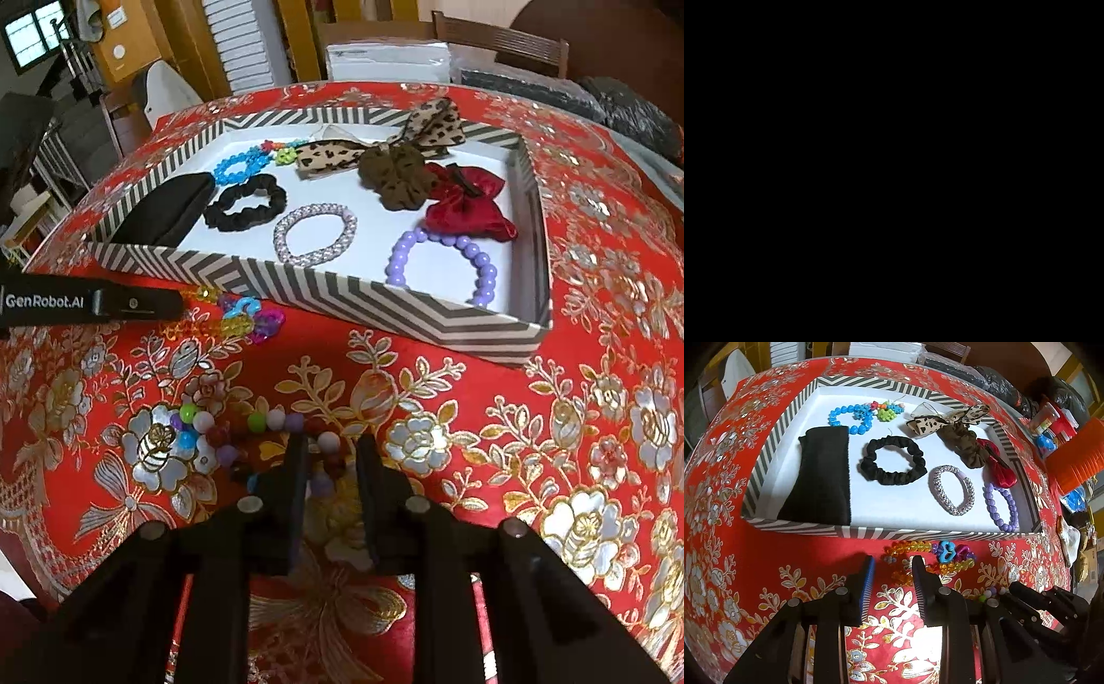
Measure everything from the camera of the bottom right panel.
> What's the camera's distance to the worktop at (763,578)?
Roughly 0.099 meters.
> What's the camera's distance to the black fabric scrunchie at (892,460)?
Roughly 0.165 meters.
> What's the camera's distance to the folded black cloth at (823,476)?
Roughly 0.109 meters.
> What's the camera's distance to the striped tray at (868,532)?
Roughly 0.104 meters.
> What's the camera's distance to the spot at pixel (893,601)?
Roughly 0.122 meters.
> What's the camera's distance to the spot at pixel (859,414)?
Roughly 0.170 meters.
